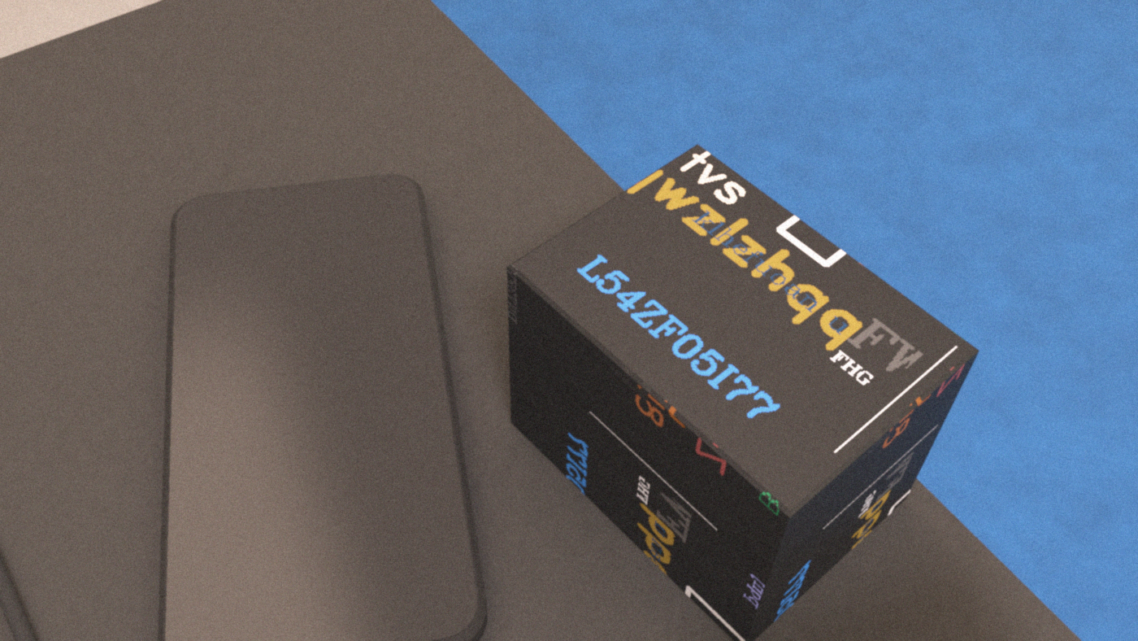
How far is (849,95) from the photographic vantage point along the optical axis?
1531 millimetres

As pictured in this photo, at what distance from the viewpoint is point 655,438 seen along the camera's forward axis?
23.2cm

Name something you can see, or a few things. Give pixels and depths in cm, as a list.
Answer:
- box [726, 385]: 22.5 cm

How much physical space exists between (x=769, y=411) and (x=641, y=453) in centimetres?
3.2

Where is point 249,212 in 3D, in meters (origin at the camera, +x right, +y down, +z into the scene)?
(-0.087, -0.029, 0.320)

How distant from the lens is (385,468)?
0.890 feet

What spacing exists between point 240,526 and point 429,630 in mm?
50

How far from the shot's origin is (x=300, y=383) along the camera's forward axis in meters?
0.286

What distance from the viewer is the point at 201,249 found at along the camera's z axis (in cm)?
31.2

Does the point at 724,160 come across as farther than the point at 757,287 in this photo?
Yes

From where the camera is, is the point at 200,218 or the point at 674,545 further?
the point at 200,218

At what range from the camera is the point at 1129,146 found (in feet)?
4.869

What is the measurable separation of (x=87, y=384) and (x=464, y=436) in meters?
0.096

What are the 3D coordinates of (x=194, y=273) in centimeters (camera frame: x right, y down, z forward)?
(-9.8, -1.2, 30.6)

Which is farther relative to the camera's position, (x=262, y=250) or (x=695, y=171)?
(x=262, y=250)

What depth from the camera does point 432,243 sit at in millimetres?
326

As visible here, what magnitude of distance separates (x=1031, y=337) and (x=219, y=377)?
3.819 feet

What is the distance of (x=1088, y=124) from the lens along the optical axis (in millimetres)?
1508
